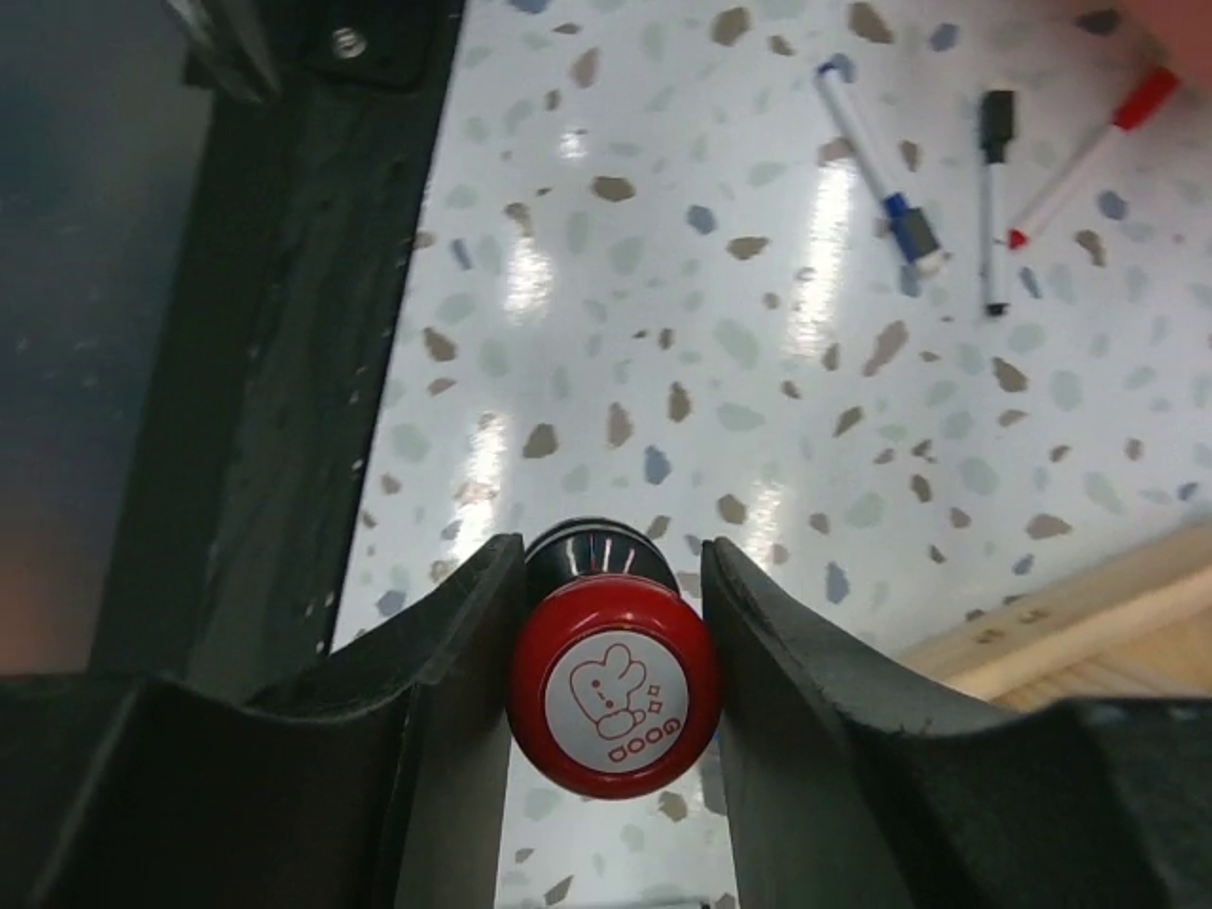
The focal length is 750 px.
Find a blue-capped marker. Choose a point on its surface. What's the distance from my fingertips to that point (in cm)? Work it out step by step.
Where the fingertips would meet: pixel (613, 556), depth ≈ 14.9 cm
Blue-capped marker: pixel (911, 228), depth ≈ 34.5 cm
Ahead = object depth - fingertip depth = 34.5 - 14.9 = 19.6 cm
Right of the fingertips ≈ 13.7 cm
Down from the fingertips ≈ -12.9 cm
Total distance = sqrt(ahead^2 + right^2 + down^2) = sqrt(19.6^2 + 13.7^2 + (-12.9)^2) = 27.2 cm
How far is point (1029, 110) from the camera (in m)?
0.355
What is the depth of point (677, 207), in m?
0.361
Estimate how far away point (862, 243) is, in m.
0.357
